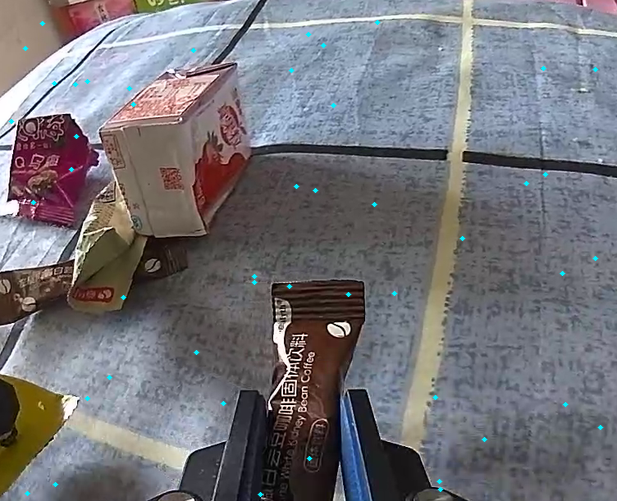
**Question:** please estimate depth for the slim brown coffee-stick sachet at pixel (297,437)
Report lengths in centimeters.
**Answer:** 11.3

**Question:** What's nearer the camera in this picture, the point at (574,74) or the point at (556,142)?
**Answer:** point at (556,142)

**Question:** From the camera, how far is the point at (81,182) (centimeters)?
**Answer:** 24.7

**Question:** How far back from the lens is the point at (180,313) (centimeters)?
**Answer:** 18.5

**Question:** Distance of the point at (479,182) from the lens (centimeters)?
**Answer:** 20.3

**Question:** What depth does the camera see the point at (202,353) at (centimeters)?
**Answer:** 17.1

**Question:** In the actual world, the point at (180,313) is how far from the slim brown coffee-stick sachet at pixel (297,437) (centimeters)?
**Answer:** 8.7

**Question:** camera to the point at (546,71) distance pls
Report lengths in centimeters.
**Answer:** 25.8

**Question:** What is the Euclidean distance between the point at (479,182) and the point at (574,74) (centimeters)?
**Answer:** 12.2

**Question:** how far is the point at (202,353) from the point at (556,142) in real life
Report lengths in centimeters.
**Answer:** 18.1

